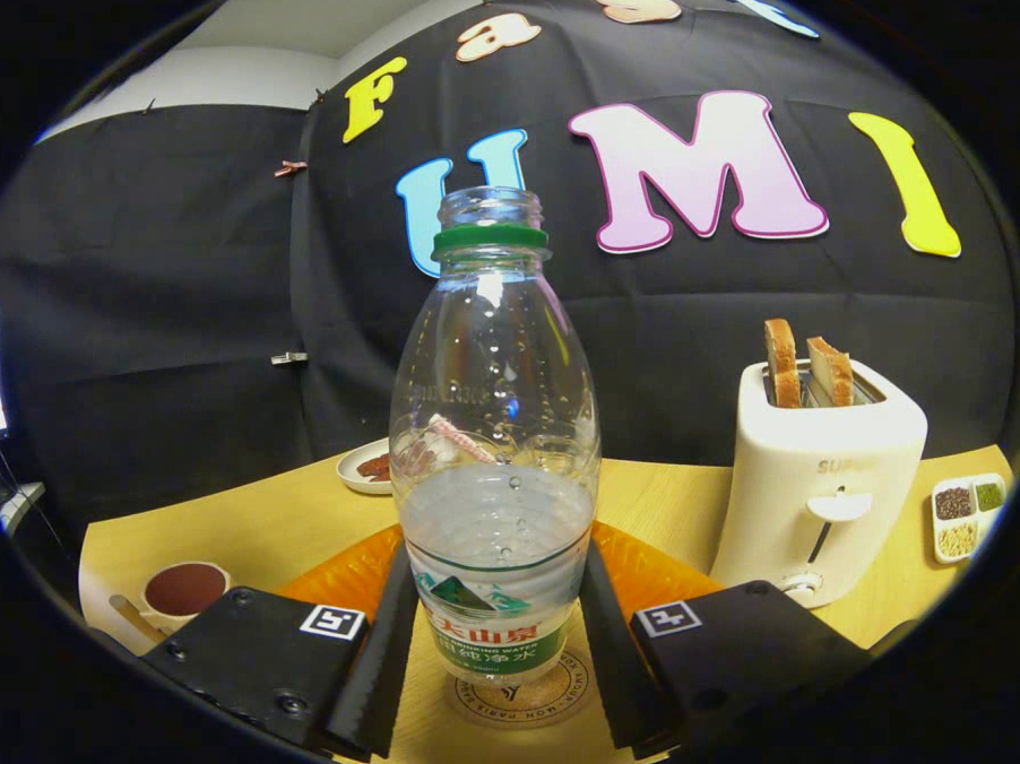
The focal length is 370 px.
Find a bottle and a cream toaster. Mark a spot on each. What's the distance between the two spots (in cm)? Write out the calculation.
Bottle: pixel (493, 404), depth ≈ 9.1 cm
Cream toaster: pixel (800, 511), depth ≈ 12.7 cm
Difference in the image plane ≈ 16.7 cm
Depth difference = 12.7 − 9.1 = 3.6 cm
Total distance = √(difference in the image plane² + depth difference²) = √(16.7² + 3.6²) = 17.1 cm
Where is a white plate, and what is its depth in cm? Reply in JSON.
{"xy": [368, 451], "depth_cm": 61.9}
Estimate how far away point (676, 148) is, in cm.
38.3
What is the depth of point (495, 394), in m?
0.091
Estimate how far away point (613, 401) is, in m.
0.531
